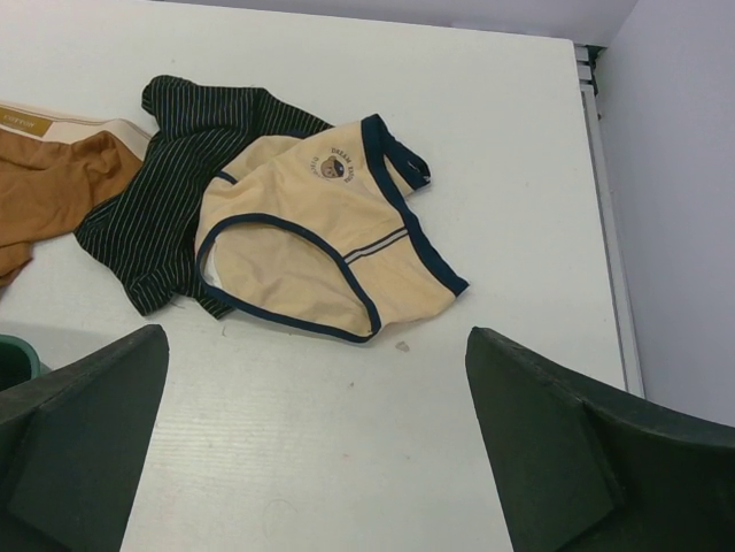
The depth at the surface at (195, 184) is 42.4cm.
Measured from the camera, the surface at (540, 136) is 52.0cm away.
When the surface at (703, 125) and the surface at (650, 122) are compared by distance to the camera, the closer is the surface at (703, 125).
The surface at (186, 117) lies at roughly 44.1cm from the camera.
Between the surface at (184, 362) and the surface at (237, 135), the lens is nearest to the surface at (184, 362).
The actual distance between the surface at (237, 135) and the surface at (703, 125) is close to 39.7cm.
